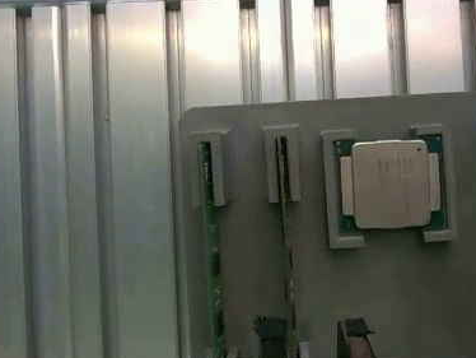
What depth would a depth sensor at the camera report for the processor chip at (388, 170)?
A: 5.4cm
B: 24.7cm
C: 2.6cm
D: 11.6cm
B: 24.7cm
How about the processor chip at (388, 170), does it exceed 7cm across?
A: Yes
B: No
B: No
